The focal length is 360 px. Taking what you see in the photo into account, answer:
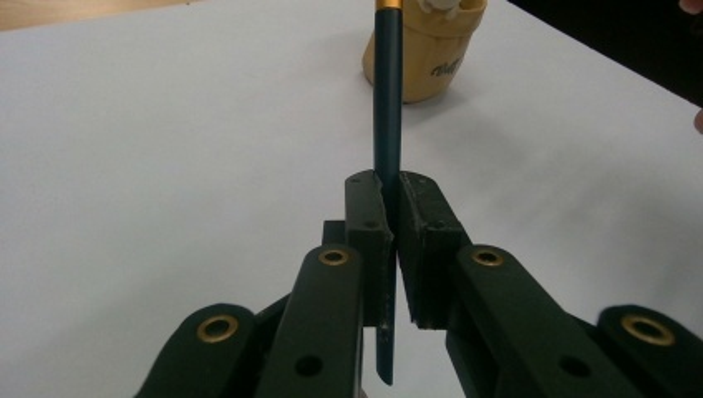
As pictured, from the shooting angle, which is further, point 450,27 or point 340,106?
point 340,106

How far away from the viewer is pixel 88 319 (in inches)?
6.10

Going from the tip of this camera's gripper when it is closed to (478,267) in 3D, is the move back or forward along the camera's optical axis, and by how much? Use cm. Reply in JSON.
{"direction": "back", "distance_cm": 4.4}

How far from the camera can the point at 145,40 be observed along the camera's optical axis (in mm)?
283

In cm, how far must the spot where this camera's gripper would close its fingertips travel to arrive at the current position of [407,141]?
16.7

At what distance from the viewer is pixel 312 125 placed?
0.26m

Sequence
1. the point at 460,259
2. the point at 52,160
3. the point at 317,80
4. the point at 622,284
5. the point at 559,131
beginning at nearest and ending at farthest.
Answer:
the point at 460,259
the point at 52,160
the point at 622,284
the point at 317,80
the point at 559,131

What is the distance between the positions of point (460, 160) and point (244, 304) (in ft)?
0.60

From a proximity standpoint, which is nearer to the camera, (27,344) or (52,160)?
(27,344)

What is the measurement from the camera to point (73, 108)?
0.23 m

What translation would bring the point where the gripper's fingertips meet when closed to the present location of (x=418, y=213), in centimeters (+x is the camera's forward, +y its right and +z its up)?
(-3.5, 0.4, 0.3)

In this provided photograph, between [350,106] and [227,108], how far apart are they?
91 mm

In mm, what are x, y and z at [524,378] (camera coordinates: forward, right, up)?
(47, 23, -24)

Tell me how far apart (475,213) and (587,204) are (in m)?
0.10

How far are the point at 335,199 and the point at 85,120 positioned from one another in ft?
0.54

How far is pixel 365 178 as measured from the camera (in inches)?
3.56

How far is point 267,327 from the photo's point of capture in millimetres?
65

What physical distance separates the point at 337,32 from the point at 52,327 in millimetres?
315

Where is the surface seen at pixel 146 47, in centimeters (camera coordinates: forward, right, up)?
(27.8, -15.9, 11.8)

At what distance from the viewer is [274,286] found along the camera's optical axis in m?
0.18

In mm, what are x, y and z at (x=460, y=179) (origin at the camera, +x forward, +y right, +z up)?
(255, 78, 13)

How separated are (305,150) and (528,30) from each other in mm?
363

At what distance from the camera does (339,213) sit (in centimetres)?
21.5

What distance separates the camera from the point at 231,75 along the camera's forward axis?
0.909 feet

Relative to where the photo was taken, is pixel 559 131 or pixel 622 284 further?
pixel 559 131

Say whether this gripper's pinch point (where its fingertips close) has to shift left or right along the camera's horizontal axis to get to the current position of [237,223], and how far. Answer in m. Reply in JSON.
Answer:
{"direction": "left", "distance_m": 0.072}

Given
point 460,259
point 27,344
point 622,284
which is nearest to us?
point 460,259
